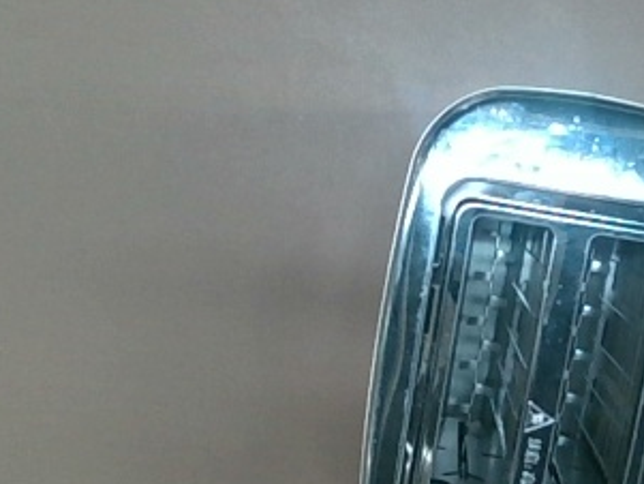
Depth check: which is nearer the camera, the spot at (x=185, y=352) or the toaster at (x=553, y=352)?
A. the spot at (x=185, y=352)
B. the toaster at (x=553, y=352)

B.

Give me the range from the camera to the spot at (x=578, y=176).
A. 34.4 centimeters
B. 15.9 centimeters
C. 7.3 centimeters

A.

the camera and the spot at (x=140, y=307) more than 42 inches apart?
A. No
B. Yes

A.

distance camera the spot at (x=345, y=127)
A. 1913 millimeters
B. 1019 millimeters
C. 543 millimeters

C.

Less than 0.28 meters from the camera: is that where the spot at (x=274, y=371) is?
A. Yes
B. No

B.

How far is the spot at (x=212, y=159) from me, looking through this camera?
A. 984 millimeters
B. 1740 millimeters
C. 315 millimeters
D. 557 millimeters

D.

